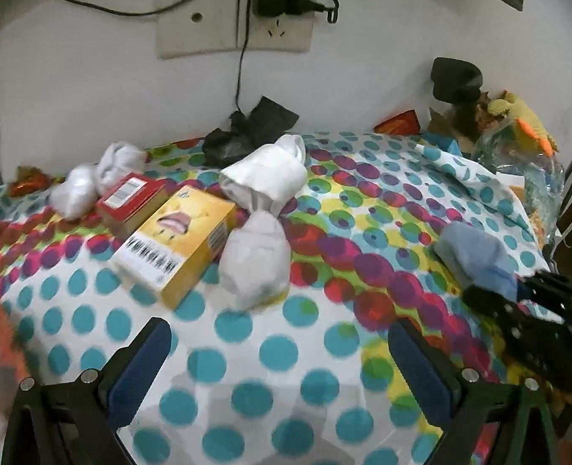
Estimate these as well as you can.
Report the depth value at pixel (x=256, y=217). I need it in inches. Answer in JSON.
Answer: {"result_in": 6.8}
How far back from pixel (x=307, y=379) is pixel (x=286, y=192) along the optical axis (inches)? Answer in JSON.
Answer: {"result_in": 2.6}
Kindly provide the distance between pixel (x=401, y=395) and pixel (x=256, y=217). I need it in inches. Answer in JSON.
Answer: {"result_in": 6.1}
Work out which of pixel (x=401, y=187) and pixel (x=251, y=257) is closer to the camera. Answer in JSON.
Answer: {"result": "pixel (x=251, y=257)"}
